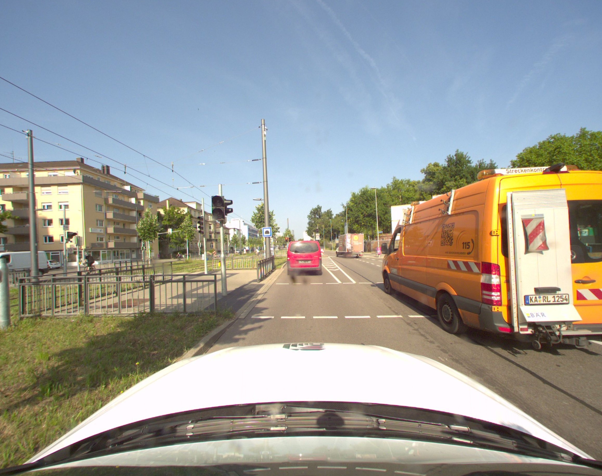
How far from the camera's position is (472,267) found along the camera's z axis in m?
3.82

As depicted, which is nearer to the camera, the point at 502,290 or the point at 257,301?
the point at 502,290

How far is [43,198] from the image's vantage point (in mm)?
43140

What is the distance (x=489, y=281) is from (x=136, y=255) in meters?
65.9

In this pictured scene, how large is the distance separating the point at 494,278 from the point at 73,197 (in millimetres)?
57657

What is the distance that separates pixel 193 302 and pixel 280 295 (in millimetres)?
2560

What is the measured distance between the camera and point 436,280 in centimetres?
478

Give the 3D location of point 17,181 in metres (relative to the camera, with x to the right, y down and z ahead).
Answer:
(-47.60, -9.28, 42.73)

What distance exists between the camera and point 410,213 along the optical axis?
6.41 meters

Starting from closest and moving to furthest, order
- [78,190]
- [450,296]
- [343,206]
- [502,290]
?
[502,290], [450,296], [78,190], [343,206]

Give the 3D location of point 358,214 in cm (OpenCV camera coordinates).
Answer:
(1430, -564, 6316)

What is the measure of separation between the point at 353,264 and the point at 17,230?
5522 cm

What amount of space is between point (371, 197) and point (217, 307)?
2590 inches

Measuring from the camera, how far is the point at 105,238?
156 feet

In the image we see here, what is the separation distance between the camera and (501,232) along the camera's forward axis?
335 centimetres

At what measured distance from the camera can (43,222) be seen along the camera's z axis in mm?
43177

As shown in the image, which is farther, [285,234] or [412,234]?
[285,234]

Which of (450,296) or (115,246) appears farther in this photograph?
(115,246)

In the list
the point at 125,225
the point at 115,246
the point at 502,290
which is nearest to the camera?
the point at 502,290

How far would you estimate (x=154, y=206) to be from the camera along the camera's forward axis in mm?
61874

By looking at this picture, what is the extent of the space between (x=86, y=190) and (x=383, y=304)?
55316mm

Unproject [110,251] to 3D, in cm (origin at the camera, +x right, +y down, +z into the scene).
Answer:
(-3691, 265, 4883)

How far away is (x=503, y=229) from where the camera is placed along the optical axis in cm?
336
